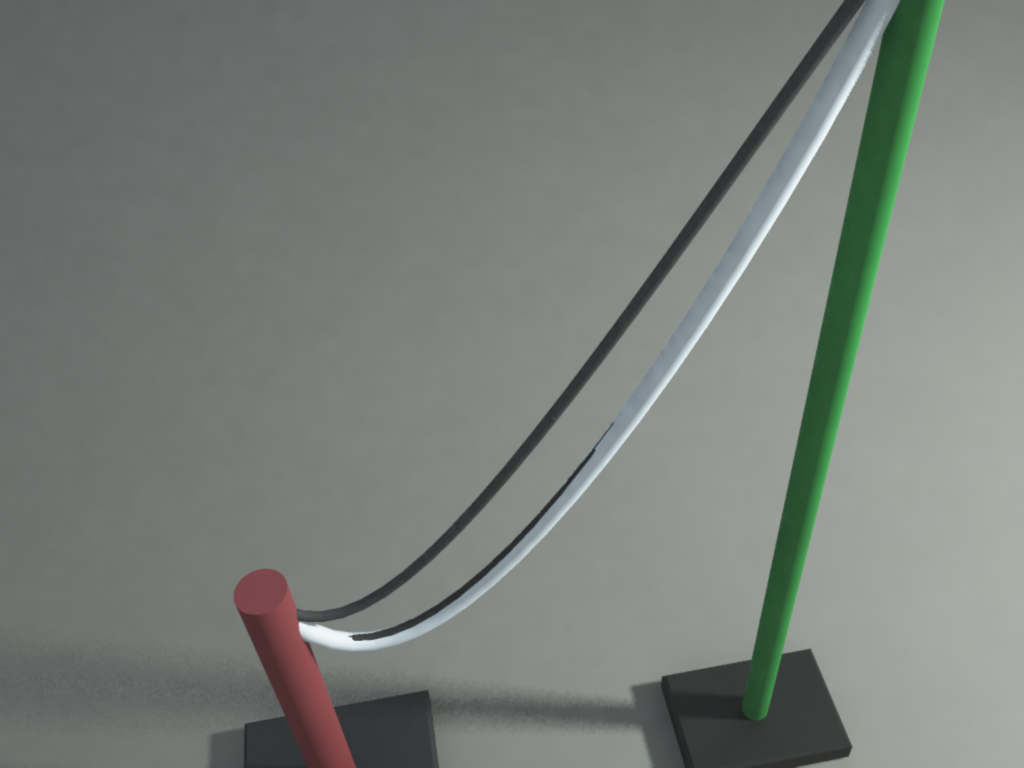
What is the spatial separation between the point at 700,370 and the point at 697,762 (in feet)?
0.951

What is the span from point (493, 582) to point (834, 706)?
0.228m

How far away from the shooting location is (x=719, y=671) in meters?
0.541

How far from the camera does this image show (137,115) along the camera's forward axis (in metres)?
1.006

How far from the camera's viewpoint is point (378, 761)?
0.517m

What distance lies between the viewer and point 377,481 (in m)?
0.665

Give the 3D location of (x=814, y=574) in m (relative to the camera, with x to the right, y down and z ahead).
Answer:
(0.174, 0.110, 0.597)

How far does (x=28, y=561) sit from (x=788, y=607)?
45.7 cm

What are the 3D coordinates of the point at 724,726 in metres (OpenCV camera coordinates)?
(0.107, 0.172, 0.520)

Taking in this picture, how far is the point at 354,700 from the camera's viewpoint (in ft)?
1.830

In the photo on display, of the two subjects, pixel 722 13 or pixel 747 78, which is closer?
pixel 747 78

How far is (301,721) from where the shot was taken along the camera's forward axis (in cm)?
43.9

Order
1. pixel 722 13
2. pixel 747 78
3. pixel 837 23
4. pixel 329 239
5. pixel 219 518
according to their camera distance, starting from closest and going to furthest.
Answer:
1. pixel 837 23
2. pixel 219 518
3. pixel 329 239
4. pixel 747 78
5. pixel 722 13

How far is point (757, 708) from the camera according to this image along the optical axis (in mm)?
512

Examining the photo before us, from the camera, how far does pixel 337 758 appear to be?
1.546 ft

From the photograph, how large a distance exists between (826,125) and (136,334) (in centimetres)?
62.1

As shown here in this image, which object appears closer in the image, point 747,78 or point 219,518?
point 219,518

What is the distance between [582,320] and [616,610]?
0.810 ft

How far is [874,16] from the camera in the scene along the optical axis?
259 millimetres

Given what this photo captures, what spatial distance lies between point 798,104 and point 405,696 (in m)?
0.669

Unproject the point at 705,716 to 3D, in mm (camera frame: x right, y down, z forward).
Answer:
(98, 168, 524)

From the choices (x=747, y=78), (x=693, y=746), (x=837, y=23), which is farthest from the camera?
(x=747, y=78)
